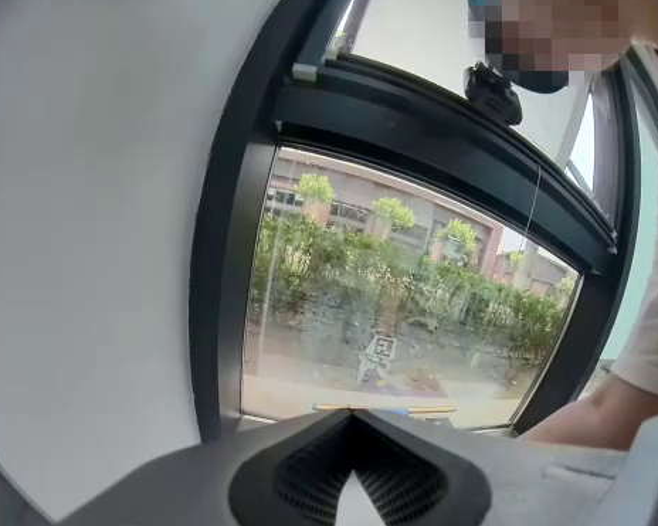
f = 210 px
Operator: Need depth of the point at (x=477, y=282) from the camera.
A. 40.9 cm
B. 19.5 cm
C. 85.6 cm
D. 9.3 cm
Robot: A
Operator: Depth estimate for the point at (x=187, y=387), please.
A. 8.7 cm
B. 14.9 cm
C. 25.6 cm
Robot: C
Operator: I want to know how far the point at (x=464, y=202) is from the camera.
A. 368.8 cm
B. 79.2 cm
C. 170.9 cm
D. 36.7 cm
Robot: D
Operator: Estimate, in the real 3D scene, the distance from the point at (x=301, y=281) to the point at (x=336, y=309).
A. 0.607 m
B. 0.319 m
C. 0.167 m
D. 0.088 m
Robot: D
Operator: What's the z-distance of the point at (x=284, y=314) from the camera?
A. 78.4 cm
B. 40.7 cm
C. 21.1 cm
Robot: B
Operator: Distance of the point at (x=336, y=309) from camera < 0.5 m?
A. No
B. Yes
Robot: B
